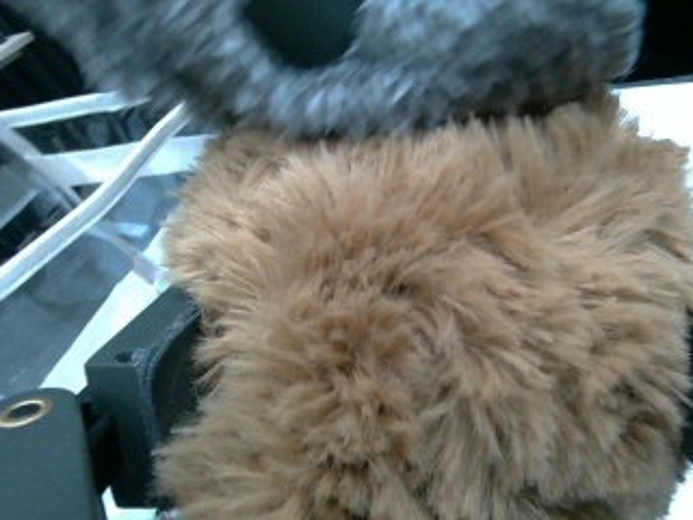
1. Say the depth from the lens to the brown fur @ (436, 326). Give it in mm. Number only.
65
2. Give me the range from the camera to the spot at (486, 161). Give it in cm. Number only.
6.8
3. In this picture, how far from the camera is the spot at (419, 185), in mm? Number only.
69
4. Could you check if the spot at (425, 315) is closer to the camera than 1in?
No
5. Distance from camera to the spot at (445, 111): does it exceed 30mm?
Yes
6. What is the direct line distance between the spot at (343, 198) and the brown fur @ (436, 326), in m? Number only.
0.023
